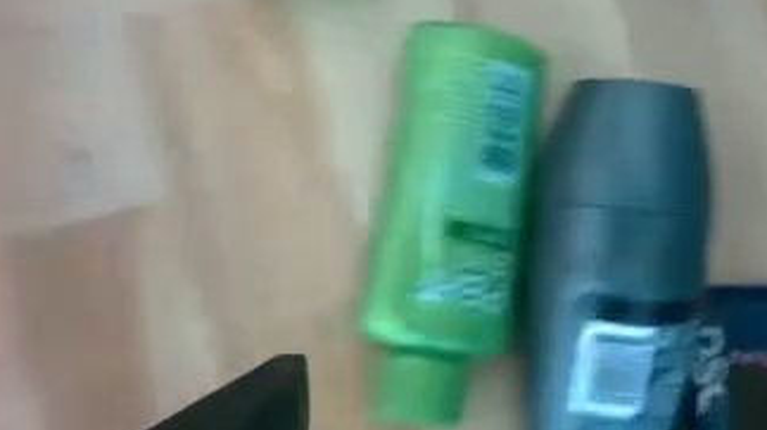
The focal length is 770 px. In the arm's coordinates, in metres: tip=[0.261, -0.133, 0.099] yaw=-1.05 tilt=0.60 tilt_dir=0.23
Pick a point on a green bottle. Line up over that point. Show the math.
Green bottle: pixel (440, 293)
Going straight down, the gripper lands at: (420, 409)
Gap right in the image: about 0.004 m
Gap up in the image: about 0.029 m
Image right, in the arm's axes = (cos(yaw), sin(yaw)) = (cos(-1.05), sin(-1.05)) = (0.498, -0.867)
Image up, in the arm's axes = (-sin(yaw), cos(yaw)) = (0.867, 0.498)
Move = gap right * image right + gap up * image up = 0.004 * (0.498, -0.867) + 0.029 * (0.867, 0.498) = (0.027, 0.011) m
Target = tip + move = (0.261, -0.133) + (0.027, 0.011) = (0.288, -0.122) m
Length of the move = sqrt(0.027^2 + 0.011^2) = 0.029 m
Already lined up (within 0.02 m)? 0.029 >= 0.02, so no
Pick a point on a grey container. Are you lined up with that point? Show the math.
Grey container: pixel (620, 181)
Going straight down, the gripper lands at: (420, 409)
Gap right in the image: about 0.047 m
Gap up in the image: about 0.056 m
Image right, in the arm's axes = (cos(yaw), sin(yaw)) = (cos(-1.05), sin(-1.05)) = (0.498, -0.867)
Image up, in the arm's axes = (-sin(yaw), cos(yaw)) = (0.867, 0.498)
Move = gap right * image right + gap up * image up = 0.047 * (0.498, -0.867) + 0.056 * (0.867, 0.498) = (0.072, -0.013) m
Target = tip + move = (0.261, -0.133) + (0.072, -0.013) = (0.333, -0.146) m
Length of the move = sqrt(0.072^2 + (-0.013)^2) = 0.073 m
Lined up (within 0.02 m)? 0.073 >= 0.02, so no
